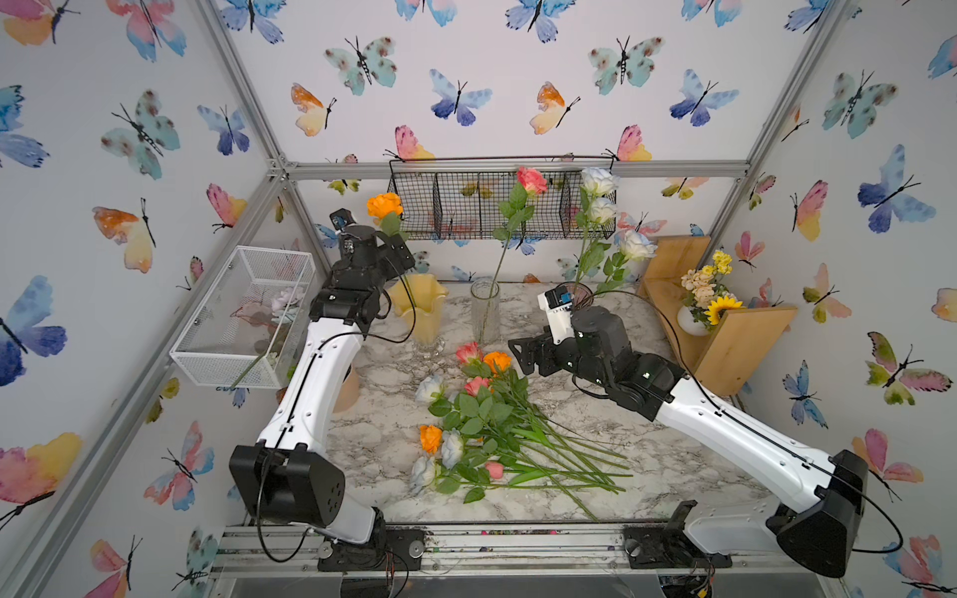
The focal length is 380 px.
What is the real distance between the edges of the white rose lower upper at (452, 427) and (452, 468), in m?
0.088
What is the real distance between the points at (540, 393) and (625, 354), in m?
0.464
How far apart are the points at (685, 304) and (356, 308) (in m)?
0.803
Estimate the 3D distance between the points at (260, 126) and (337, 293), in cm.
59.3
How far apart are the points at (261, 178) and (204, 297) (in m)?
0.400
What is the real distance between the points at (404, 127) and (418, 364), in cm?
60.2
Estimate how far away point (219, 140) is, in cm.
78.0
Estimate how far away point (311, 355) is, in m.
0.484
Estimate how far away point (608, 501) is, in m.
0.817
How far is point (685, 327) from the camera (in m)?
0.989
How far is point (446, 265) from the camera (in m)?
1.227
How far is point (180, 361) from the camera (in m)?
0.598
